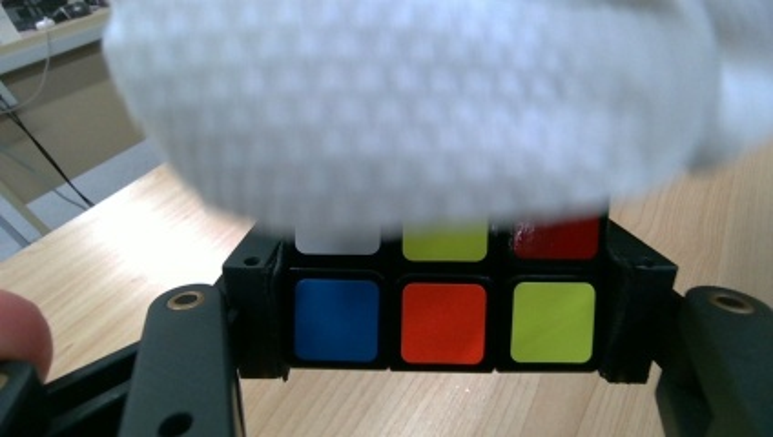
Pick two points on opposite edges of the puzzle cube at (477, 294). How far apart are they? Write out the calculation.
Actual size ≈ 6.6 cm
Opposite edges: (276, 294), (611, 294)
Size in the image = 611 - 276 = 335 px
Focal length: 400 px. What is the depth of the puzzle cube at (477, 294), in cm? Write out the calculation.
Depth = focal length · actual size / size in the image = 400 · 6.6 / 335 = 7.9 cm
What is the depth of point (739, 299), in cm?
6.9
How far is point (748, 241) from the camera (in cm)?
22.0
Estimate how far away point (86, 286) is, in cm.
31.4
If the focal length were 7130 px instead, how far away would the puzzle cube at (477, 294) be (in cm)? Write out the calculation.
Depth = focal length · actual size / size in the image = 7130 · 6.6 / 335 = 140.5 cm
